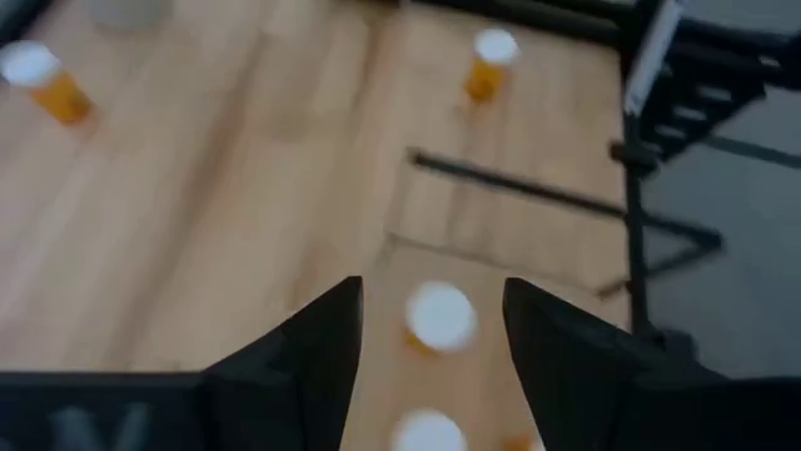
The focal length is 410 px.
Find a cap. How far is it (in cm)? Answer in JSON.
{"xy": [441, 317], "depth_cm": 28.3}
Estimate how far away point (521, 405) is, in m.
0.334
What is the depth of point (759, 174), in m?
1.545
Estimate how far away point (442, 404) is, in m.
0.324
